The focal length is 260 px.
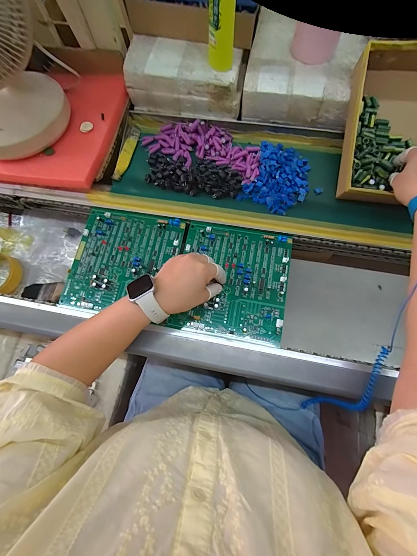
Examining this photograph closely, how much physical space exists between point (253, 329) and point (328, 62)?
504 mm

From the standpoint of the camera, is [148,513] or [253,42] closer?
[148,513]

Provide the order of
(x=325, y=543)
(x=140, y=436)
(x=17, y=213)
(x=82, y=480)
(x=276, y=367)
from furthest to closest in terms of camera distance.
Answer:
1. (x=17, y=213)
2. (x=276, y=367)
3. (x=140, y=436)
4. (x=82, y=480)
5. (x=325, y=543)

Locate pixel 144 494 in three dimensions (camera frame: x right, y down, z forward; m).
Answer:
(-0.056, 0.189, 0.225)

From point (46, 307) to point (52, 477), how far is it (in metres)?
0.260

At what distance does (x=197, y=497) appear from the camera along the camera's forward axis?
0.226 metres

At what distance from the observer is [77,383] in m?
0.333

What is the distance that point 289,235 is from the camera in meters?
0.441

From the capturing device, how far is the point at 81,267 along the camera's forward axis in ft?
1.461

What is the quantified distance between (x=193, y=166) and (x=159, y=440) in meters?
0.432

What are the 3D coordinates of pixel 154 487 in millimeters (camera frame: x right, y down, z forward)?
(-48, 188, 232)

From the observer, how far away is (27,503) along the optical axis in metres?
0.208

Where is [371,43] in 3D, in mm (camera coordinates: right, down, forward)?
(250, -360, 398)

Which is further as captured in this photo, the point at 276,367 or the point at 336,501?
the point at 276,367

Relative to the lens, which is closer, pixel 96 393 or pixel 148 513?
pixel 148 513

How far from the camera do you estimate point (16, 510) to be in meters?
0.198

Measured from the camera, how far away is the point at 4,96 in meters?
0.459

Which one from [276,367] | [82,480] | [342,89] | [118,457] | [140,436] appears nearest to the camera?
[82,480]

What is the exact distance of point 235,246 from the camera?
0.443 metres

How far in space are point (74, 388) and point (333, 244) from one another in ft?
1.454

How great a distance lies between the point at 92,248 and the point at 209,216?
21.2 centimetres

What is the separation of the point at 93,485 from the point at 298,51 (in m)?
0.703

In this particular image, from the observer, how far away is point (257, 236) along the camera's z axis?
442 millimetres
